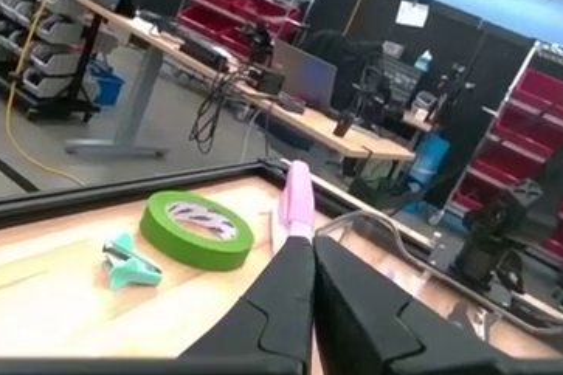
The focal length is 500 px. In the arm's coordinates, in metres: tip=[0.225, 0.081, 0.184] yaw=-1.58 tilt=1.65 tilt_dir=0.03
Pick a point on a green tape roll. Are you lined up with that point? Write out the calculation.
Green tape roll: at (214, 254)
Going straight down, the gripper lands: below the picture
Offset right in the picture ~ 0.008 m
Offset up in the picture ~ 0.357 m
Picture right, in the arm's axes = (cos(yaw), sin(yaw)) = (cos(-1.58), sin(-1.58)) = (-0.009, -1.000)
Picture up, in the arm's axes = (-sin(yaw), cos(yaw)) = (1.000, -0.009)
Move = offset right * picture right + offset up * picture up = 0.008 * (-0.009, -1.000) + 0.357 * (1.000, -0.009) = (0.357, -0.011) m
Goal = tip + move = (0.225, 0.081) + (0.357, -0.011) = (0.582, 0.070) m
Length of the move = sqrt(0.357**2 + (-0.011)**2) = 0.357 m
Lined up (within 0.02 m)? 0.357 >= 0.02, so no
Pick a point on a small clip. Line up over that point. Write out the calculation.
Small clip: at (132, 270)
Going straight down, the gripper lands: below the picture
Offset right in the picture ~ -0.055 m
Offset up in the picture ~ 0.283 m
Picture right, in the arm's axes = (cos(yaw), sin(yaw)) = (cos(-1.58), sin(-1.58)) = (-0.009, -1.000)
Picture up, in the arm's axes = (-sin(yaw), cos(yaw)) = (1.000, -0.009)
Move = offset right * picture right + offset up * picture up = -0.055 * (-0.009, -1.000) + 0.283 * (1.000, -0.009) = (0.283, 0.052) m
Goal = tip + move = (0.225, 0.081) + (0.283, 0.052) = (0.508, 0.133) m
Length of the move = sqrt(0.283**2 + 0.052**2) = 0.288 m
Lined up to begin with (within 0.02 m)? 0.288 >= 0.02, so no
